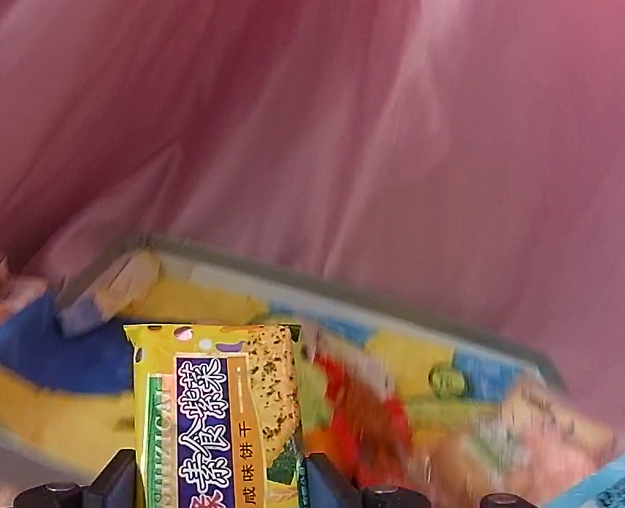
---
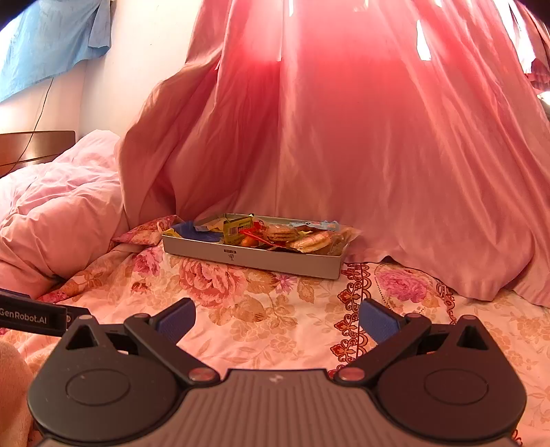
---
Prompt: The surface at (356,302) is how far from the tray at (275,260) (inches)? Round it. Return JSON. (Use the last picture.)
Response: {"result_in": 6}

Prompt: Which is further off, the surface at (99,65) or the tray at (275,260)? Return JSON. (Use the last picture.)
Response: {"result": "surface at (99,65)"}

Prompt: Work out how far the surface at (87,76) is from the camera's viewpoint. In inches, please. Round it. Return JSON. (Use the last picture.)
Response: {"result_in": 39}

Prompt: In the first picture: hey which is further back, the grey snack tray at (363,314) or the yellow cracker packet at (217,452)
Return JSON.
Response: {"result": "grey snack tray"}

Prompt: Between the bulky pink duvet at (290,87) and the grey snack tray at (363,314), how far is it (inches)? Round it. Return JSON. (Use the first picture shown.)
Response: {"result_in": 8}

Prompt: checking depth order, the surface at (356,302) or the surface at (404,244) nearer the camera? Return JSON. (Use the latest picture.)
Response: {"result": "surface at (356,302)"}

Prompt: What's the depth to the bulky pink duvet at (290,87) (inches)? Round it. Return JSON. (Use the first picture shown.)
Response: {"result_in": 17}

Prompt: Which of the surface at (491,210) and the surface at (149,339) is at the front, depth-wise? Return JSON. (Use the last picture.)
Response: {"result": "surface at (149,339)"}

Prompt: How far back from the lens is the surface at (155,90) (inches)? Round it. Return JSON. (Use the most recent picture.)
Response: {"result_in": 20}

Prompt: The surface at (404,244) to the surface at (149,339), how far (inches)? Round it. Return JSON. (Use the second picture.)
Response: {"result_in": 23}

